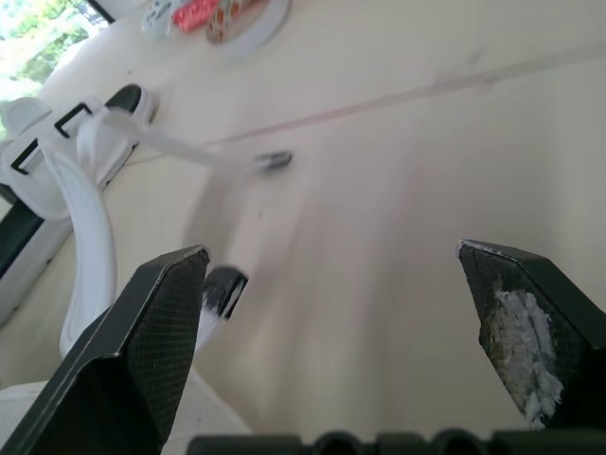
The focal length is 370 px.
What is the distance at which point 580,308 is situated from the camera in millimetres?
63

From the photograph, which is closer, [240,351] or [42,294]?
[240,351]

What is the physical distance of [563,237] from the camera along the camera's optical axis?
120 millimetres

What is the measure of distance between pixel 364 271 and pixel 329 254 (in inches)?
0.80

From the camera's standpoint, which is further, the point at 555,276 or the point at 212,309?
the point at 212,309

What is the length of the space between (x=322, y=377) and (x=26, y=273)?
290mm

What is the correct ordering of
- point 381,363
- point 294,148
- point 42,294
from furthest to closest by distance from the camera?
point 42,294, point 294,148, point 381,363

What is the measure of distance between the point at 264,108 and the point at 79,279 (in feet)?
0.568

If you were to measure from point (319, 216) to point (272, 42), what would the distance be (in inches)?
8.03

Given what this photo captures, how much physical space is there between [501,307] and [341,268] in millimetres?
84

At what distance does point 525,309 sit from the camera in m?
0.072

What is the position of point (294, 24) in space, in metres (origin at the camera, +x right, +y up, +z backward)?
(-0.007, 0.173, -0.309)

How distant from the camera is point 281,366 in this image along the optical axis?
5.91 inches

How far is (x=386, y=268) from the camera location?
5.83 inches

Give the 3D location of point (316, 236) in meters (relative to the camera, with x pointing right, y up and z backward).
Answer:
(0.006, -0.003, -0.176)

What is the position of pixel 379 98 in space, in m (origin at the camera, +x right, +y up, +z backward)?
(0.042, 0.073, -0.206)

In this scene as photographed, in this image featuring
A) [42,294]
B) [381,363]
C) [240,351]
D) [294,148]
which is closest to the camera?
[381,363]

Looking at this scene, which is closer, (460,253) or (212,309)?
(460,253)

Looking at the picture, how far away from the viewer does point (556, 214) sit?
0.126 m

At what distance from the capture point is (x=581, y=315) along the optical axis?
0.203ft

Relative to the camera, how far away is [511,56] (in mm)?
173

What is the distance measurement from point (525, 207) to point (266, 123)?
0.170 meters

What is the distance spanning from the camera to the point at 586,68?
149mm
